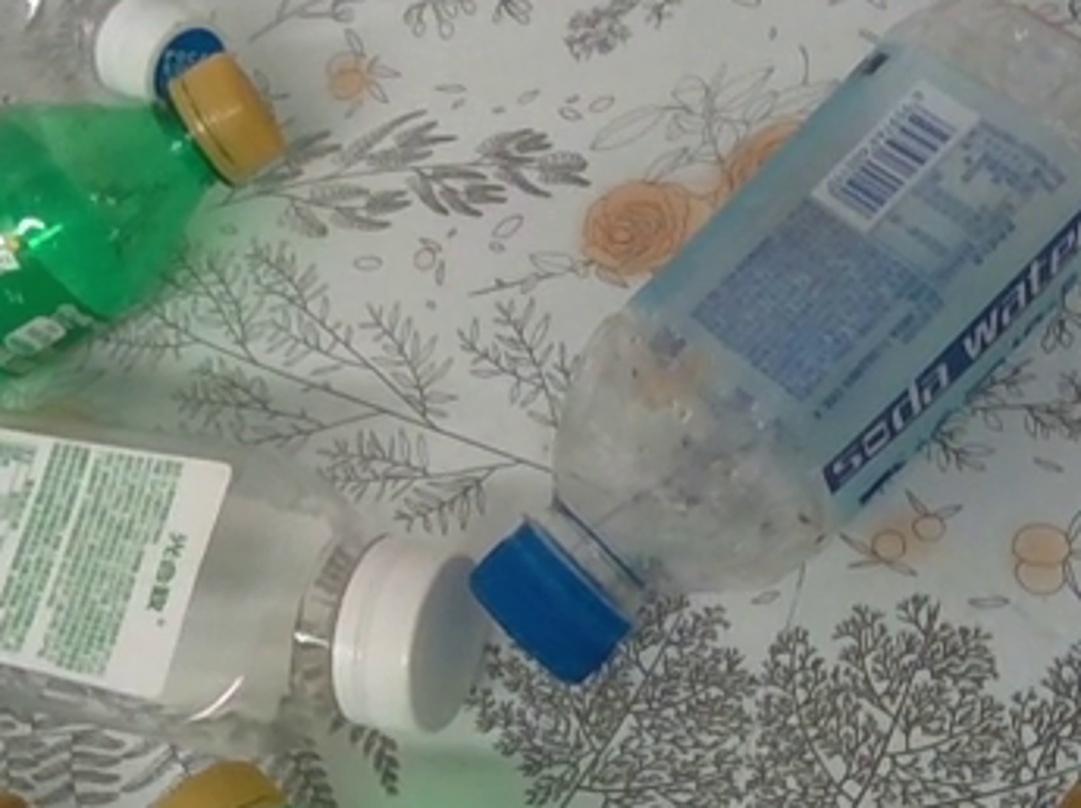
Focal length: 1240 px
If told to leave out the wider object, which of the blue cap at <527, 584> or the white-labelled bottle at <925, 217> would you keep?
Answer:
The blue cap.
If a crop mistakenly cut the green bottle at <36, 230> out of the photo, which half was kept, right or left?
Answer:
Right.
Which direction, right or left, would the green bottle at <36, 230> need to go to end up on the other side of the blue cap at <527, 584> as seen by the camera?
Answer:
Right.
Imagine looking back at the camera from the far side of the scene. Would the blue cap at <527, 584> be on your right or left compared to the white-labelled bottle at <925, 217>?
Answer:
Right.
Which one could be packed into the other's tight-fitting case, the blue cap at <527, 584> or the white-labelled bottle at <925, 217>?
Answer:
The blue cap.
